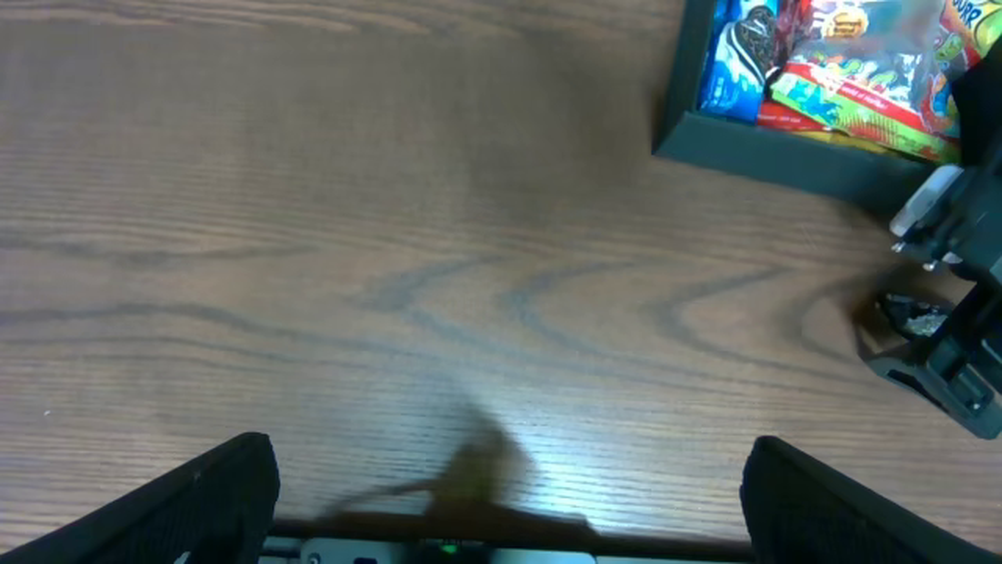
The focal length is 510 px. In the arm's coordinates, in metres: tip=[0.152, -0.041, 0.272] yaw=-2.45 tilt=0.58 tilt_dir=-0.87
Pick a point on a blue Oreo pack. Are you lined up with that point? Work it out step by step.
Blue Oreo pack: at (742, 52)
Going straight down, the gripper lands at: (504, 374)
Error right in the picture ≈ 0.144 m
Error up in the picture ≈ 0.202 m
Picture right, in the arm's axes = (cos(yaw), sin(yaw)) = (cos(-2.45), sin(-2.45)) = (-0.770, -0.638)
Picture up, in the arm's axes = (-sin(yaw), cos(yaw)) = (0.638, -0.770)
Move = error right * picture right + error up * picture up = 0.144 * (-0.770, -0.638) + 0.202 * (0.638, -0.770) = (0.018, -0.247) m
Target = tip + move = (0.152, -0.041) + (0.018, -0.247) = (0.170, -0.288) m
Distance to move = sqrt(0.018^2 + (-0.247)^2) = 0.248 m
Lined up (within 0.02 m)? 0.248 >= 0.02, so no
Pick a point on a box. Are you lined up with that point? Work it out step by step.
Box: at (874, 180)
Going straight down, the gripper lands at: (504, 374)
Error right in the picture ≈ 0.253 m
Error up in the picture ≈ 0.137 m
Picture right, in the arm's axes = (cos(yaw), sin(yaw)) = (cos(-2.45), sin(-2.45)) = (-0.770, -0.638)
Picture up, in the arm's axes = (-sin(yaw), cos(yaw)) = (0.638, -0.770)
Move = error right * picture right + error up * picture up = 0.253 * (-0.770, -0.638) + 0.137 * (0.638, -0.770) = (-0.107, -0.267) m
Target = tip + move = (0.152, -0.041) + (-0.107, -0.267) = (0.045, -0.308) m
Distance to move = sqrt((-0.107)^2 + (-0.267)^2) = 0.288 m
Lined up (within 0.02 m)? 0.288 >= 0.02, so no
